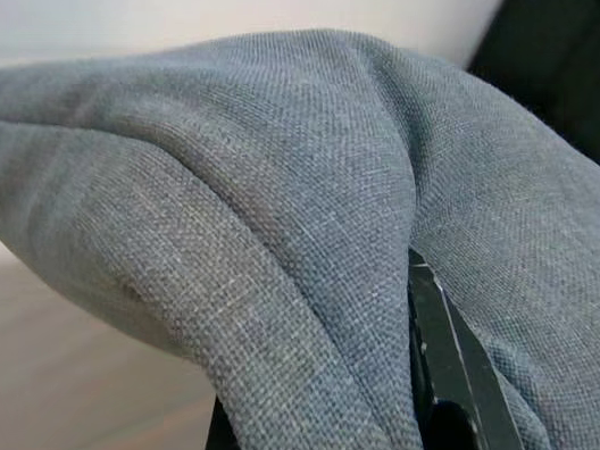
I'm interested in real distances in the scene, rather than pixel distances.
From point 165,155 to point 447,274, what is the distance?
0.210ft

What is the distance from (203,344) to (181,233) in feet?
0.053

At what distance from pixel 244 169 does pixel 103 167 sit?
0.028 meters

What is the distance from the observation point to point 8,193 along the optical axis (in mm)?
114

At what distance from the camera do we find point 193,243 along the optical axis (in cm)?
6.6

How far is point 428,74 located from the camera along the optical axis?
12.4cm

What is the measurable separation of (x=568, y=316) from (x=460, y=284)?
0.072 feet

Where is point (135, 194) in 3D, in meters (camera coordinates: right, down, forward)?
(-0.026, -0.005, 0.073)

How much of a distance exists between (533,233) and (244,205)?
7.4 centimetres

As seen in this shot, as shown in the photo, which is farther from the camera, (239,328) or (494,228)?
(494,228)

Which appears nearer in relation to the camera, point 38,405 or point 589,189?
point 589,189

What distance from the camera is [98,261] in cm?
7.2

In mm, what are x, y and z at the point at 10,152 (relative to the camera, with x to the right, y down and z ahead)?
(-74, -19, 120)

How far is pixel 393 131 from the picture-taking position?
0.344ft

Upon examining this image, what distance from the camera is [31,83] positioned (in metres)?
0.131

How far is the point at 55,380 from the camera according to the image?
0.389 meters

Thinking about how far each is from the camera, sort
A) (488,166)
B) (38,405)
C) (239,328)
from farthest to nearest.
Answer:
1. (38,405)
2. (488,166)
3. (239,328)

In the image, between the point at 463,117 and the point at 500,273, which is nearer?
the point at 500,273

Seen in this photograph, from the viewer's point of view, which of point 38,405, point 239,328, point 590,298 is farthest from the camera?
point 38,405

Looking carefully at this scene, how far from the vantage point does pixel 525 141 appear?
130 mm

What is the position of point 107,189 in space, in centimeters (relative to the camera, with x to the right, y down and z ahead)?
(-3.2, -0.6, 7.8)

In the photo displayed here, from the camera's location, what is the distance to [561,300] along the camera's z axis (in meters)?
0.095

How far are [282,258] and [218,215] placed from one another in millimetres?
12
